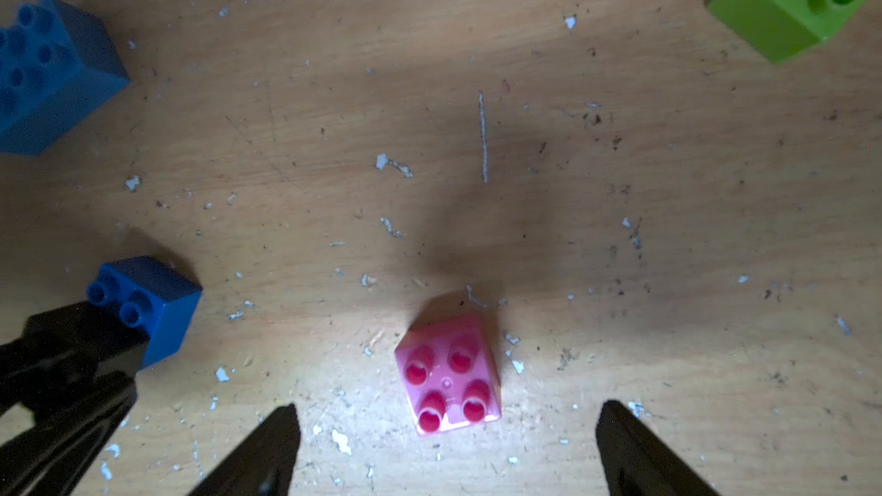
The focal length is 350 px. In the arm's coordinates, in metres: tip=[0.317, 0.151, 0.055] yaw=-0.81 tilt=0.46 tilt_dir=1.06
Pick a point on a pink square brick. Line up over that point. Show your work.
Pink square brick: at (444, 354)
Spot straight below the gripper: (450, 375)
Error right in the picture ≈ -0.003 m
Error up in the picture ≈ 0.007 m
Picture right, in the arm's axes = (cos(yaw), sin(yaw)) = (cos(-0.81), sin(-0.81)) = (0.689, -0.724)
Picture up, in the arm's axes = (-sin(yaw), cos(yaw)) = (0.724, 0.689)
Move = error right × picture right + error up × picture up = -0.003 × (0.689, -0.724) + 0.007 × (0.724, 0.689) = (0.003, 0.007) m
New position = tip + move = (0.317, 0.151) + (0.003, 0.007) = (0.320, 0.158) m
Distance to move = √(0.003² + 0.007²) = 0.008 m
Lined up before moving (within 0.02 m)? 0.008 < 0.02, so yes
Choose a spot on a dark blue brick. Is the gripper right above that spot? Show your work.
Dark blue brick: at (137, 289)
Spot straight below the gripper: (450, 375)
Error right in the picture ≈ -0.126 m
Error up in the picture ≈ 0.024 m
Picture right, in the arm's axes = (cos(yaw), sin(yaw)) = (cos(-0.81), sin(-0.81)) = (0.689, -0.724)
Picture up, in the arm's axes = (-sin(yaw), cos(yaw)) = (0.724, 0.689)
Move = error right × picture right + error up × picture up = -0.126 × (0.689, -0.724) + 0.024 × (0.724, 0.689) = (-0.069, 0.108) m
New position = tip + move = (0.317, 0.151) + (-0.069, 0.108) = (0.248, 0.259) m
Distance to move = √((-0.069)² + 0.108²) = 0.128 m
Lined up (within 0.02 m)? 0.128 ≥ 0.02, so no
